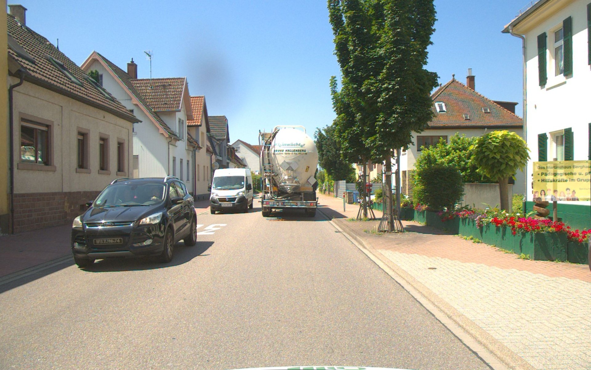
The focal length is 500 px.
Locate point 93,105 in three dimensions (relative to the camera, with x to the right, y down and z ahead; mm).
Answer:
(-8338, -2926, 19991)

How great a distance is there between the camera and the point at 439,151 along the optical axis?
37830 millimetres

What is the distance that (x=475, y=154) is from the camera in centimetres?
1605

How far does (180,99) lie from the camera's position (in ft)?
118

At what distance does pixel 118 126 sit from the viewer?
23517 millimetres

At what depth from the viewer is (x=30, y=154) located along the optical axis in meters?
17.8

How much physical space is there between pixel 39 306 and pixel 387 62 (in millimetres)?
9901

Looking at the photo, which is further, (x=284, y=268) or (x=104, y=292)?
(x=284, y=268)

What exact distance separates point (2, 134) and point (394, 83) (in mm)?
11006

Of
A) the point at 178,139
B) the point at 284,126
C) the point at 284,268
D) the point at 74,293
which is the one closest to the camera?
the point at 74,293

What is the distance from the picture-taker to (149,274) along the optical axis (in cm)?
850

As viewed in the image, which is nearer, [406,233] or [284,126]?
[406,233]

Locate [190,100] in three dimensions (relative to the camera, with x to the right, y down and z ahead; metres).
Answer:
(-10.18, -7.13, 45.92)

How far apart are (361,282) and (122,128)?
767 inches

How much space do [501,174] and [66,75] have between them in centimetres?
1653

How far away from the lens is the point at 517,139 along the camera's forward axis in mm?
15417

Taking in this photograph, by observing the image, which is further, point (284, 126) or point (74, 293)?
point (284, 126)

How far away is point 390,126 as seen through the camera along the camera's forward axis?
13.5 metres

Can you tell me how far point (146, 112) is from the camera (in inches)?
1286

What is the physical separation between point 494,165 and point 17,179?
1463 cm

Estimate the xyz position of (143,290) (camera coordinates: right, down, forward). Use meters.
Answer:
(-2.26, 1.49, 7.15)

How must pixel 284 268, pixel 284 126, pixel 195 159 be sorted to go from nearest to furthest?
pixel 284 268 → pixel 284 126 → pixel 195 159

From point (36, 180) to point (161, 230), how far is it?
28.2ft
